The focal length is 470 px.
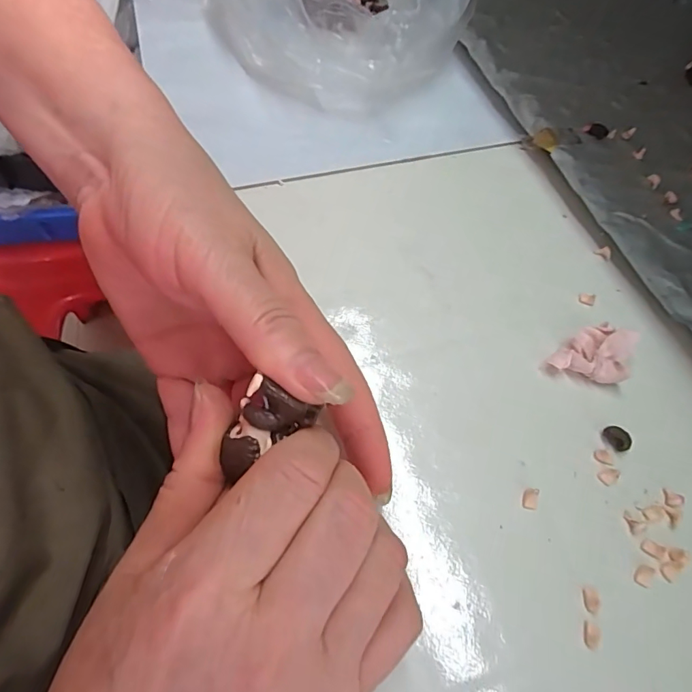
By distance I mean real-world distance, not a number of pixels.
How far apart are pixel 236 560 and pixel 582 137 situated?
1.023 ft

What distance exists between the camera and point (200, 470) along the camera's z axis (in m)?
0.147

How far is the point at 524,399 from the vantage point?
0.711ft

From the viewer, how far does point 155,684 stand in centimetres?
11.4

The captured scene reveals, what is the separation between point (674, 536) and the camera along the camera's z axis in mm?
187

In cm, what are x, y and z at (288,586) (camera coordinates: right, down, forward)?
(-1.5, 6.2, 12.2)

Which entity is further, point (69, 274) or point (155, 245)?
point (69, 274)

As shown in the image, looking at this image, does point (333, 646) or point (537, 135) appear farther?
point (537, 135)

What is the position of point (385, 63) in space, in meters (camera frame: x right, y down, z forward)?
(0.025, -0.180, 0.298)

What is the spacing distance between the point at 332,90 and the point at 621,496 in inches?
11.62

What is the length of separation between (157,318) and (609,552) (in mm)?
199

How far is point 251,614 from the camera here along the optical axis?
11.7 centimetres

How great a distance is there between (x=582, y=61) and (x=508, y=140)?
0.102 m

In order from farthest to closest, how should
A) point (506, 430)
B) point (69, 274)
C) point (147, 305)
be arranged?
point (69, 274) → point (506, 430) → point (147, 305)

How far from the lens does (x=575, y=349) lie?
222 mm

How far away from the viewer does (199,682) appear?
0.369 ft

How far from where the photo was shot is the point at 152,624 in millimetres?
116

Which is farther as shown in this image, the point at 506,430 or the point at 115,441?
the point at 115,441

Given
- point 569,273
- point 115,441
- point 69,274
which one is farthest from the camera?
point 69,274

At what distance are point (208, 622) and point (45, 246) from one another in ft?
2.227

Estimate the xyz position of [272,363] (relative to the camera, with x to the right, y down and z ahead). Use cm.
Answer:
(-2.2, 0.5, 14.3)

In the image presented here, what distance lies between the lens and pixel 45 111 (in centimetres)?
17.9

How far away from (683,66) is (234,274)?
1.266ft
